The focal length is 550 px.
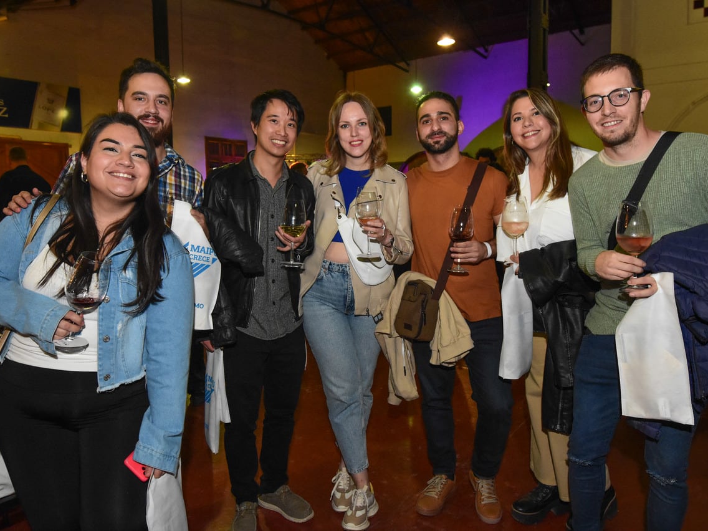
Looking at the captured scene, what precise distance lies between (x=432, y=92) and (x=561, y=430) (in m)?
1.73

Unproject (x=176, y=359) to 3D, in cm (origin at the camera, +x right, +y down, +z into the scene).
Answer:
(-58, 31, 179)

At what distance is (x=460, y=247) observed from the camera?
2.48 meters

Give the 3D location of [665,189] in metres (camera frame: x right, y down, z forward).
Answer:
(1.09, -0.27, 1.89)

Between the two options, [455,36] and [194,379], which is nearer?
[194,379]

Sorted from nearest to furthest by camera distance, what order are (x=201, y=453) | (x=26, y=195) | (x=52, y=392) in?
1. (x=52, y=392)
2. (x=26, y=195)
3. (x=201, y=453)

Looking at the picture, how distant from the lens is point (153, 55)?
13062 mm

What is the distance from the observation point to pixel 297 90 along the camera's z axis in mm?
16203

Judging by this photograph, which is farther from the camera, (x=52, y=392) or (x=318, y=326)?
(x=318, y=326)

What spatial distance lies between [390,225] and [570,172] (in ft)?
2.88

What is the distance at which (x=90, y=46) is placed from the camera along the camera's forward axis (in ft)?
38.3

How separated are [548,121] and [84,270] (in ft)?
6.70

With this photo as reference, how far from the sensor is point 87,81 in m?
11.6

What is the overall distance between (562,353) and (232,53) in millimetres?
14140

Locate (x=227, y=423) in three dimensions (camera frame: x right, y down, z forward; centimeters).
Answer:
(-60, 75, 259)

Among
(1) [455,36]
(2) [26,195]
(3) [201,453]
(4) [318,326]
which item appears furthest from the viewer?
(1) [455,36]

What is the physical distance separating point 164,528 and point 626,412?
62.4 inches

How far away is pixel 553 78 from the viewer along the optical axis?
1370 cm

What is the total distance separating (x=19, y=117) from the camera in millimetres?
10653

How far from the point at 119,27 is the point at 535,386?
41.5 ft

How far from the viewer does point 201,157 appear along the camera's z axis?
13.9 meters

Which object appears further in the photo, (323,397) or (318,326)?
(323,397)

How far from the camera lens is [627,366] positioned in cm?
189
